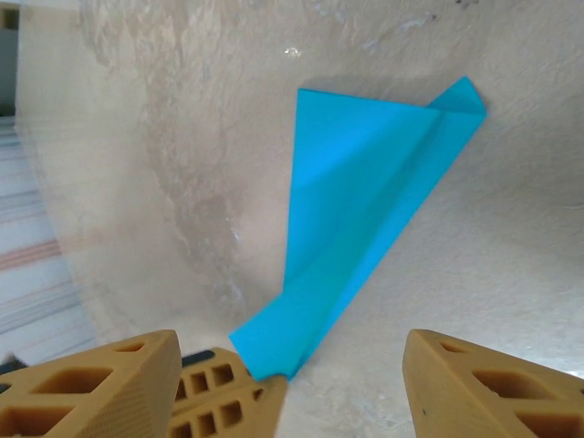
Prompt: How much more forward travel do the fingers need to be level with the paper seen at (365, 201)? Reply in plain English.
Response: The approach-axis offset between the TCP and the paper seen at (365, 201) is 6.9 cm.

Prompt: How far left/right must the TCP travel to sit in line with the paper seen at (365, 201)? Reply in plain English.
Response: Centering the tool tip on the paper seen at (365, 201) calls for a sideways translation of 3.0 cm to the right.

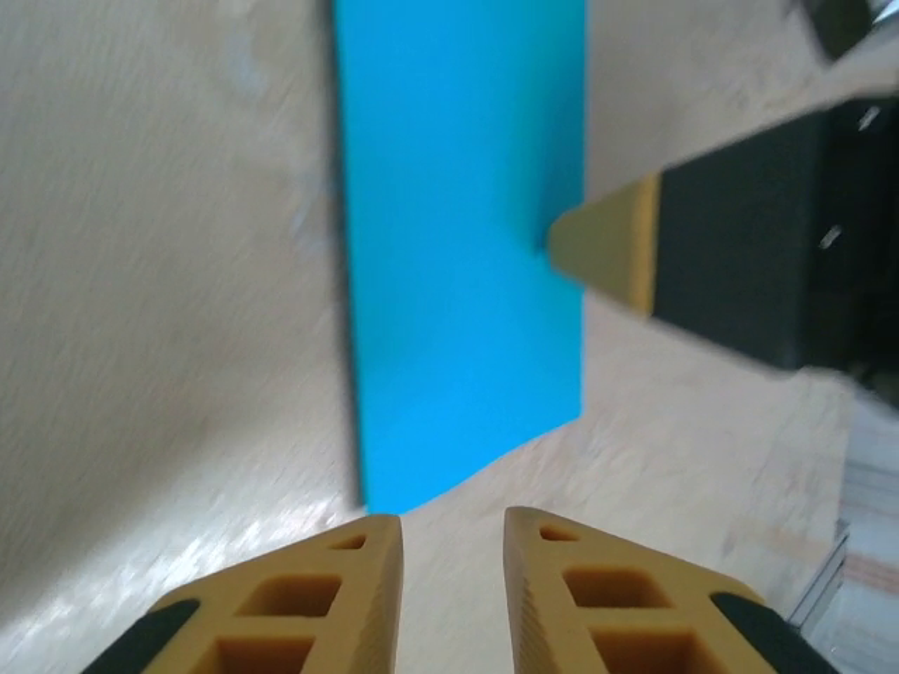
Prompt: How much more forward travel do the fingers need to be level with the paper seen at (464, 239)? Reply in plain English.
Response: The approach-axis offset between the TCP and the paper seen at (464, 239) is 7.4 cm.

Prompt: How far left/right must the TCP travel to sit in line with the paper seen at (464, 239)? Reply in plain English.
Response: Centering the tool tip on the paper seen at (464, 239) calls for a sideways translation of 0.4 cm to the right.

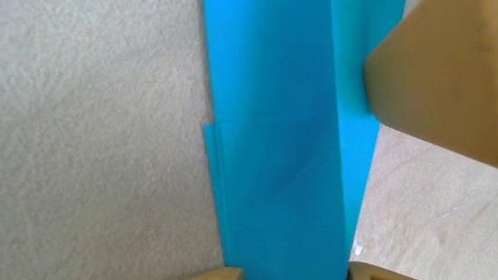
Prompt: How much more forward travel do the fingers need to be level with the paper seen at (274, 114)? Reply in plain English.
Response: The approach-axis offset between the TCP and the paper seen at (274, 114) is 1.4 cm.

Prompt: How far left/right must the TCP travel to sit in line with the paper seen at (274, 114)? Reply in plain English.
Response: Centering the tool tip on the paper seen at (274, 114) calls for a sideways translation of 0.4 cm to the left.

